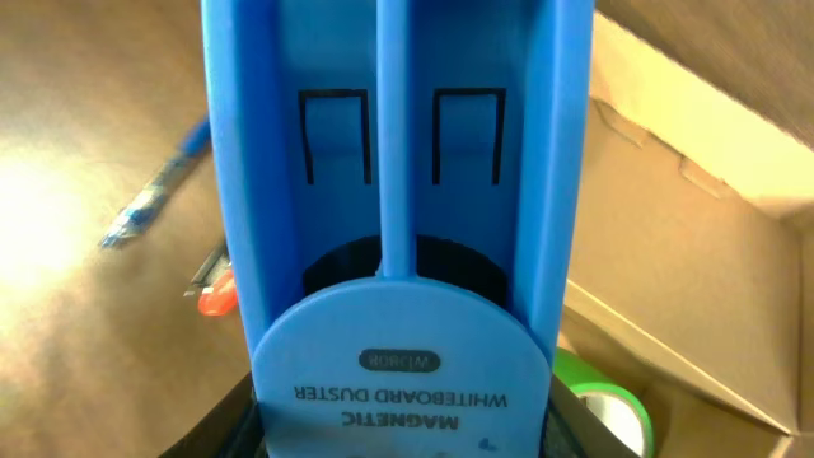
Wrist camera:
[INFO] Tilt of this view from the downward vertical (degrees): 5 deg
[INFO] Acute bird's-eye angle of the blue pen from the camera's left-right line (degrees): 50 deg
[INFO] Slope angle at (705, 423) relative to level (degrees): 88 deg
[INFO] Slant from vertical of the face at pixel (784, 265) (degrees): 62 deg
